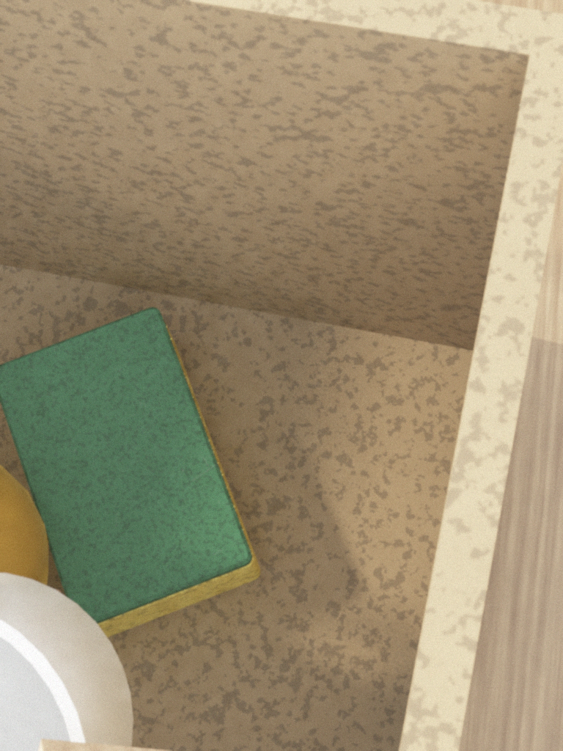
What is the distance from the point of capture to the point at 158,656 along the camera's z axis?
502mm

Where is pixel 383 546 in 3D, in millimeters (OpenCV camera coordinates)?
(34, 57, 506)

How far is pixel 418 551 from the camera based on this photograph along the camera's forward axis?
19.88 inches

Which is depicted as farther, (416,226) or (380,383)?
(380,383)

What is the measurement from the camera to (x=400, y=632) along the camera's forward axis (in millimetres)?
498

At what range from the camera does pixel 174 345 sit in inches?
19.74

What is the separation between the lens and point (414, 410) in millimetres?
518

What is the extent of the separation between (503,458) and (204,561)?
0.195m

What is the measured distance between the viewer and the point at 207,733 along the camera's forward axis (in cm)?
49.4

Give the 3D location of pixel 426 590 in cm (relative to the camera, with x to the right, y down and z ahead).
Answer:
(4.8, 7.1, 50.1)

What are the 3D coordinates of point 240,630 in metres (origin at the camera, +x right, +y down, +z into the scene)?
(-0.014, 0.085, 0.502)

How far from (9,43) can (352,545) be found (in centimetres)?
21.8

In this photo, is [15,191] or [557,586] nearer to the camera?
[15,191]

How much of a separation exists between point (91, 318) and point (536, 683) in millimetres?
197

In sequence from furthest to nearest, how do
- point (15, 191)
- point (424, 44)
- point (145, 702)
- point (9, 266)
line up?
point (9, 266) > point (145, 702) > point (15, 191) > point (424, 44)

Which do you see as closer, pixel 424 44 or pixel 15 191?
pixel 424 44

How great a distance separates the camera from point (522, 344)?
29.7 centimetres

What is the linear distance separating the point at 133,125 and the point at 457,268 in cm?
11.0

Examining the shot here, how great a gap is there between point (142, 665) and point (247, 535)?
2.17 inches

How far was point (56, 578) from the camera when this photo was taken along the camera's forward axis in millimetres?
511

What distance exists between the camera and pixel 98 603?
468 mm

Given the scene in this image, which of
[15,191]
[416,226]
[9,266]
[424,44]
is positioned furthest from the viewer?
[9,266]

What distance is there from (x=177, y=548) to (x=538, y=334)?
15.0cm
